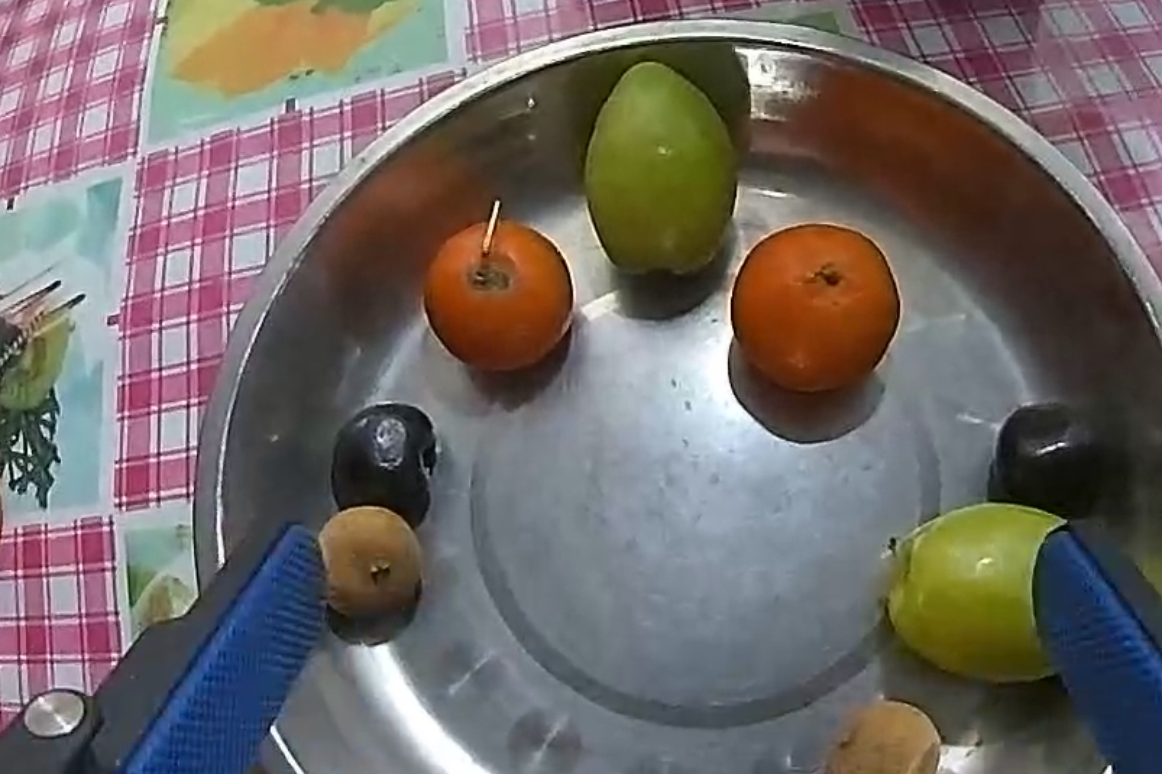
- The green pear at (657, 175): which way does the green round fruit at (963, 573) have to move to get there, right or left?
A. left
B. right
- A.
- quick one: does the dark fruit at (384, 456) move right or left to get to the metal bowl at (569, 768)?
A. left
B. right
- B.
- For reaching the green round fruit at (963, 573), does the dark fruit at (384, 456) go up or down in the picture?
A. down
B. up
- A.
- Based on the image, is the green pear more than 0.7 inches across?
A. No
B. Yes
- B.
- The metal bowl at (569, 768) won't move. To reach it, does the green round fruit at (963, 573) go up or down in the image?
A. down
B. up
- A.
